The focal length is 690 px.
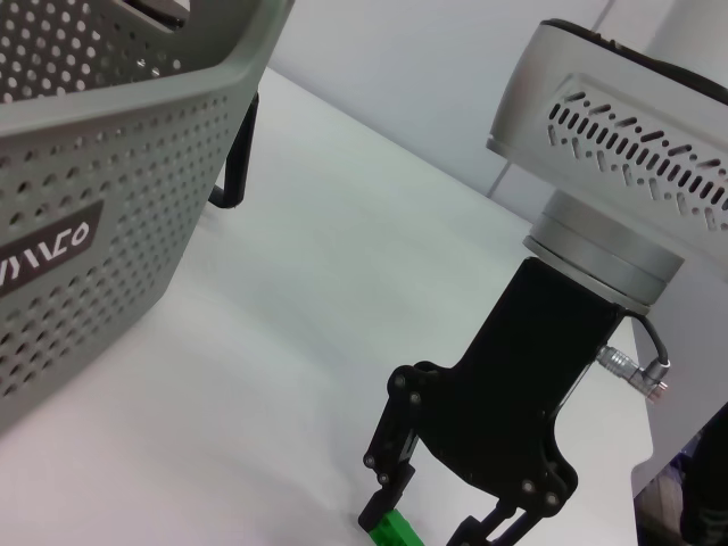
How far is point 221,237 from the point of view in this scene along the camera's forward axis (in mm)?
484

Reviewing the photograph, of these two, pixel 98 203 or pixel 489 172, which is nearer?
pixel 98 203

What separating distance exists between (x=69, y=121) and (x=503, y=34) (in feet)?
2.340

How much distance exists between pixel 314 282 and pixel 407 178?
0.330 meters

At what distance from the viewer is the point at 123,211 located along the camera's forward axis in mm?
259

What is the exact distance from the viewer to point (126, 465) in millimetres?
294

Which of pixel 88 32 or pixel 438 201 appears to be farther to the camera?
pixel 438 201

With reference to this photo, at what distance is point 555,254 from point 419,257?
1.196 feet

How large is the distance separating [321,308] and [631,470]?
24.4cm

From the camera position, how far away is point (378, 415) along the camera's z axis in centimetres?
40.1

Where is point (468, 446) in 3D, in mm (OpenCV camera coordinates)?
(44, 66, 271)

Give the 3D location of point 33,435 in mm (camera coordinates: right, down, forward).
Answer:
(-131, 64, 285)

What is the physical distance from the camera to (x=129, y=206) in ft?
0.858

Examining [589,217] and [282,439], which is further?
[282,439]

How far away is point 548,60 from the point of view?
225 millimetres

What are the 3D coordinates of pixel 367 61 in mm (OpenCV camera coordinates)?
(15, -270, 869)

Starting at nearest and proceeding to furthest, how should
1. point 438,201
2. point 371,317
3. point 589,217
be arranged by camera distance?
point 589,217 → point 371,317 → point 438,201

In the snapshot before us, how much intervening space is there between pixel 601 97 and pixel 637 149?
0.79 inches

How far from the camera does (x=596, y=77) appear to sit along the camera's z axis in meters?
0.219

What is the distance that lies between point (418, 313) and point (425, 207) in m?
0.231

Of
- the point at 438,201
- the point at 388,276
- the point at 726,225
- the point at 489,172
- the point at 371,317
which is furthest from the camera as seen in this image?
the point at 489,172

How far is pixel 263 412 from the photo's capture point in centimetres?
35.9

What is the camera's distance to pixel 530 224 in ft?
2.824
